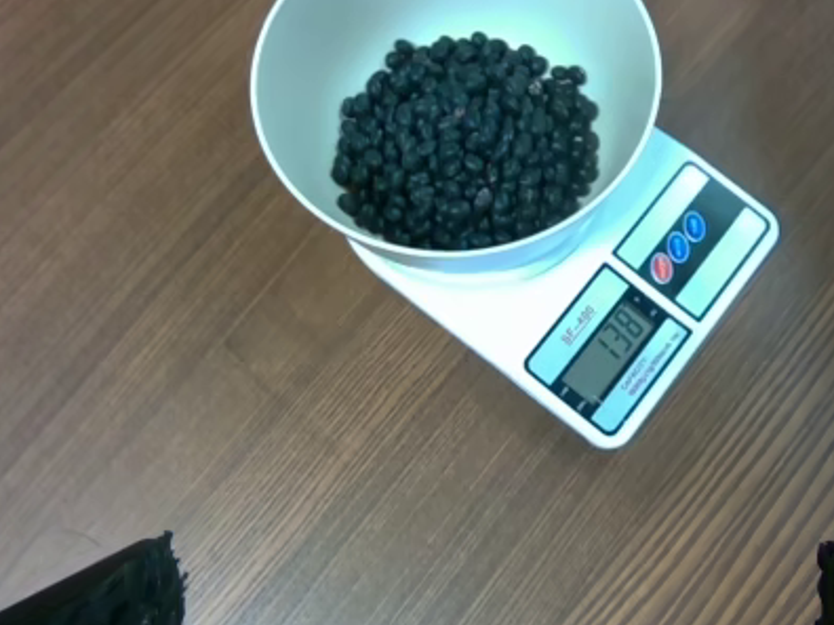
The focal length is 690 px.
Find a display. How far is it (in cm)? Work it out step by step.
Pixel: (626, 329)
Endpoints: (578, 392), (640, 312)
Span in pixels = √((640 − 578)² + (392 − 312)²) = 101 px
True span ≈ 5.0 cm
Distance = focal length × true span / span in pixels = 690 × 5.0 / 101 = 34.2 cm
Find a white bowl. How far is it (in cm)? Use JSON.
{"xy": [557, 3], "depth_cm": 32.5}
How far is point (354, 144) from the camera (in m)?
0.328
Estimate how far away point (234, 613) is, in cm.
32.1
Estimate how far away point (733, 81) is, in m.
0.393
